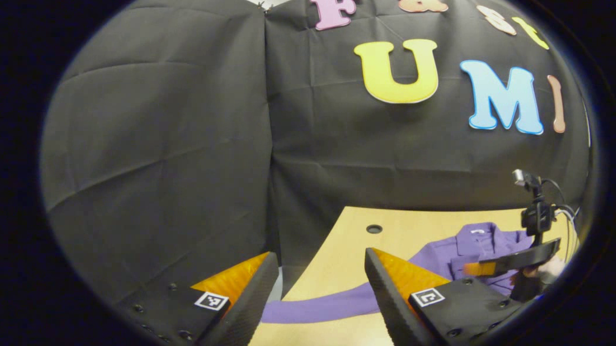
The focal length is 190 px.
Pixel (442, 244) has a depth from the camera of 44.2cm.
Seen from the camera, pixel (343, 244) lies at a depth of 56.9cm.
The 3D distance between pixel (278, 163) and pixel (235, 108) comes to 38.9cm.
